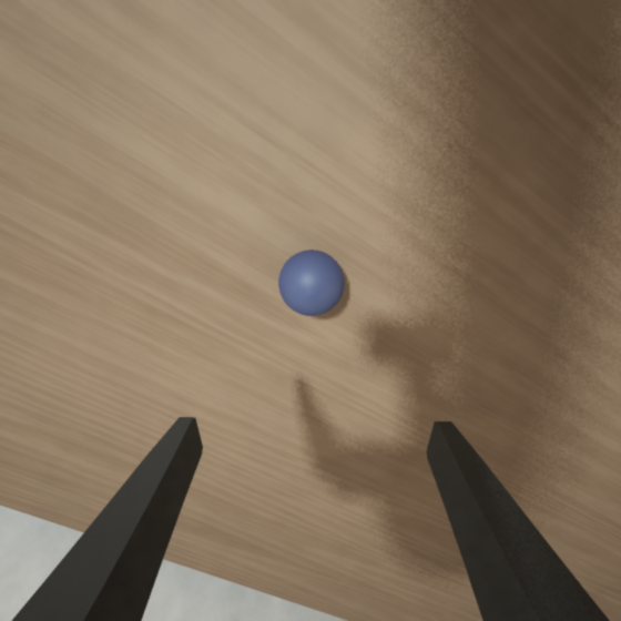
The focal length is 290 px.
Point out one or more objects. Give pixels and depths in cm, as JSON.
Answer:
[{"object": "ball", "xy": [311, 283], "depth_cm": 15.1}]

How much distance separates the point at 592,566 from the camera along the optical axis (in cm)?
33.2

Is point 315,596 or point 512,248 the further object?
point 315,596

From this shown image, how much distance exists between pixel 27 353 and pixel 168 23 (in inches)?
10.01

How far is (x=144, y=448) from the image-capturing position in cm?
28.4

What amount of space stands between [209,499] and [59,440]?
160 millimetres

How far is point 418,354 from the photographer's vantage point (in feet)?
0.69

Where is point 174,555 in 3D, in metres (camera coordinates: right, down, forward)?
(-0.180, 0.323, 0.385)

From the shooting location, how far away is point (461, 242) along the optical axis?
0.567 feet

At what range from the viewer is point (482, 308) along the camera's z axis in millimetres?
192

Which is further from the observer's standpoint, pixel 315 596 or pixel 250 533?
pixel 315 596

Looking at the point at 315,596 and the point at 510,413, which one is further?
the point at 315,596

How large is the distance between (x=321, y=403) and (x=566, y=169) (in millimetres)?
214

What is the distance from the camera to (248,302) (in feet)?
0.66

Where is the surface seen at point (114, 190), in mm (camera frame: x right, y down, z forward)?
(-115, -71, 171)

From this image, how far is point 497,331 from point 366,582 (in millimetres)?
400

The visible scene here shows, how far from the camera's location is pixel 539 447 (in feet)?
0.82

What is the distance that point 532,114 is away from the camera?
0.466 ft
